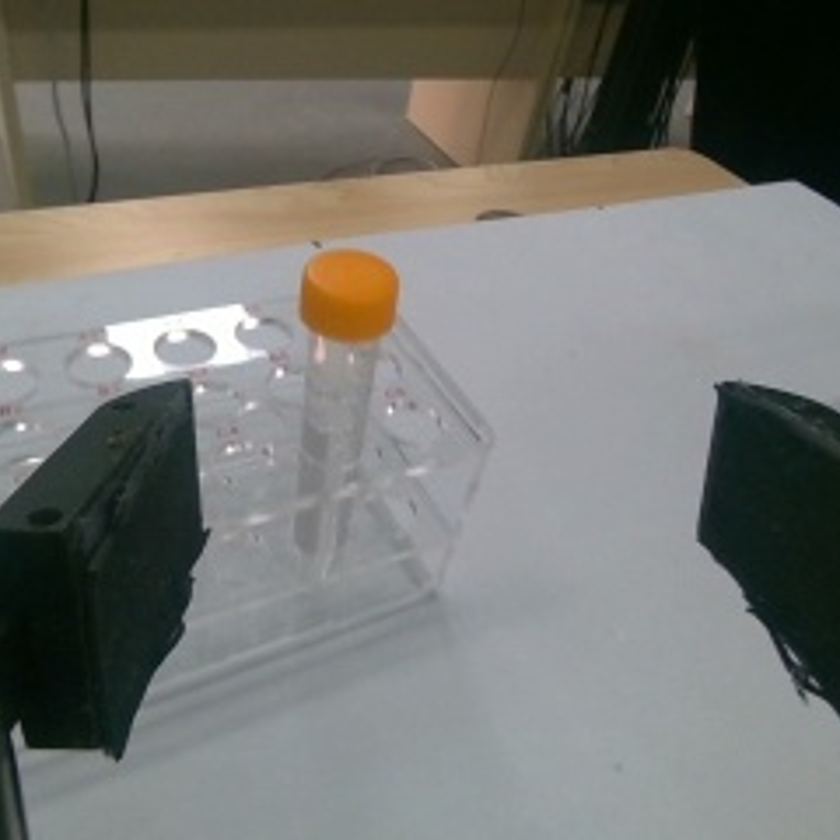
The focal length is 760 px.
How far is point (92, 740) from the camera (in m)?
0.070
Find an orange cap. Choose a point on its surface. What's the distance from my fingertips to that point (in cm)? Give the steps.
Where the fingertips would meet: at (441, 433), depth: about 11.2 cm
Orange cap: at (351, 281), depth: about 16.1 cm
Forward = object depth - fingertip depth = 16.1 - 11.2 = 4.9 cm
Right of the fingertips: about -1.4 cm
Down from the fingertips: about -3.1 cm
Distance = sqrt(forward^2 + right^2 + down^2) = sqrt(4.9^2 + (-1.4)^2 + (-3.1)^2) = 6.0 cm
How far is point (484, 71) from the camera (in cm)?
163.6
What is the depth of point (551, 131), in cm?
178.4
